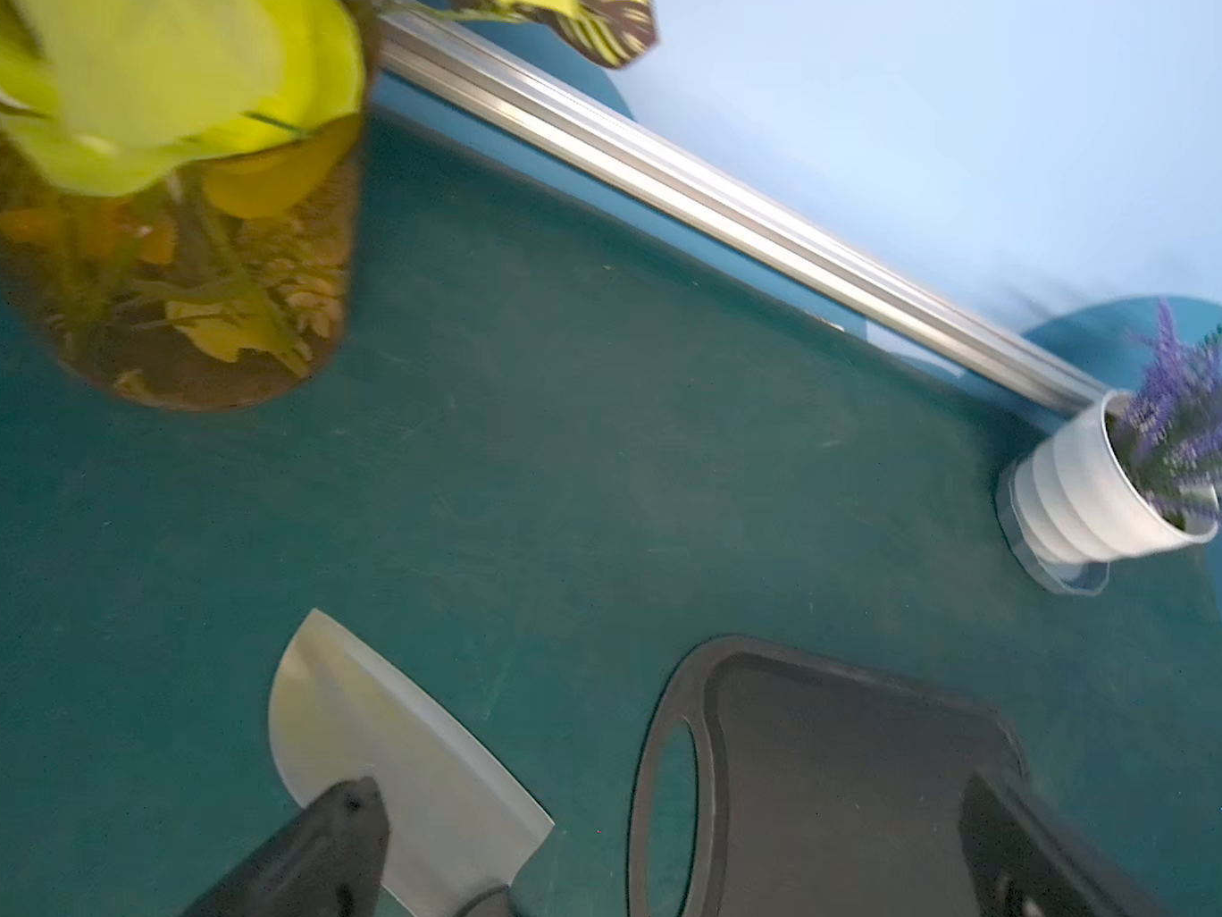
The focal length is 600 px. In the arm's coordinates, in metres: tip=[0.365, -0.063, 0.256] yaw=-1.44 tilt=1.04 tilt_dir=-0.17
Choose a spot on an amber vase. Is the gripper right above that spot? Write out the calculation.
Amber vase: at (199, 261)
Spot straight below the gripper: (445, 774)
Gap right in the picture ≈ -0.140 m
Gap up in the picture ≈ 0.177 m
Picture right, in the arm's axes = (cos(yaw), sin(yaw)) = (cos(-1.44), sin(-1.44)) = (0.130, -0.991)
Picture up, in the arm's axes = (-sin(yaw), cos(yaw)) = (0.991, 0.130)
Move = gap right × picture right + gap up × picture up = -0.140 × (0.130, -0.991) + 0.177 × (0.991, 0.130) = (0.157, 0.162) m
New position = tip + move = (0.365, -0.063) + (0.157, 0.162) = (0.522, 0.099) m
Length of the move = √(0.157² + 0.162²) = 0.226 m
Lined up (within 0.02 m)? 0.226 ≥ 0.02, so no
